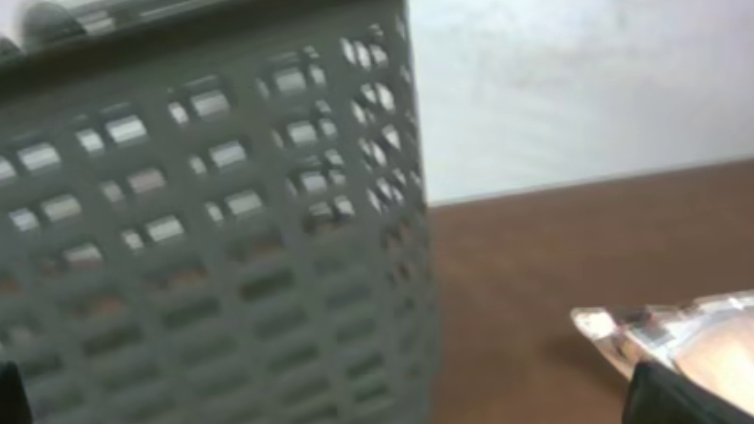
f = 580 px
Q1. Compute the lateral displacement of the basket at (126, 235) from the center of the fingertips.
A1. The left/right displacement of the basket at (126, 235) relative to the tool tip is 8.4 cm to the left.

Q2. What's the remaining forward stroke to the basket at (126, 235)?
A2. Projected onto the approach axis, the distance from the fingertips to the basket at (126, 235) comes to 12.8 cm.

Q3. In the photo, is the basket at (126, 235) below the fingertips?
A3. No.

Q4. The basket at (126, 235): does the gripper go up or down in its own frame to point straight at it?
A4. For pointing at the basket at (126, 235), the required vertical shift in the gripper's own frame is down.

